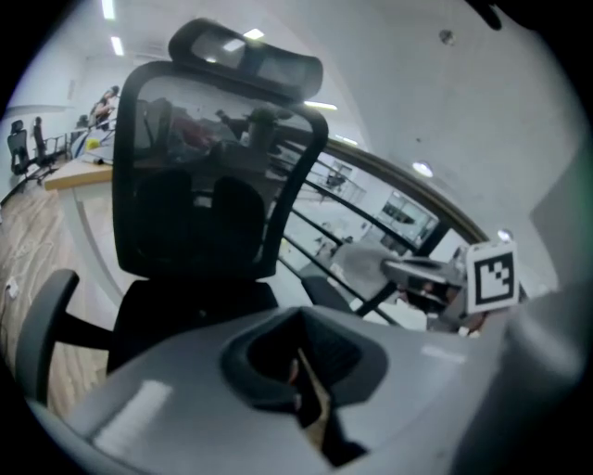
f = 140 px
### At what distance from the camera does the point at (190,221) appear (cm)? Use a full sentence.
The point at (190,221) is at a depth of 27.1 cm.

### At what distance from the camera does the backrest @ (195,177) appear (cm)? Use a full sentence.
The camera is separated from the backrest @ (195,177) by 24.3 cm.

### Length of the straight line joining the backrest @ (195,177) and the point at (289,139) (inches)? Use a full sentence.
Measured point to point, the backrest @ (195,177) and the point at (289,139) are 9.2 in apart.

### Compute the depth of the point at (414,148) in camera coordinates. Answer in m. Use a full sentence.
The estimated depth of the point at (414,148) from the camera is 2.715 m.

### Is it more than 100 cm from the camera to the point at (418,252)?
No

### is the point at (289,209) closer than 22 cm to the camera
No

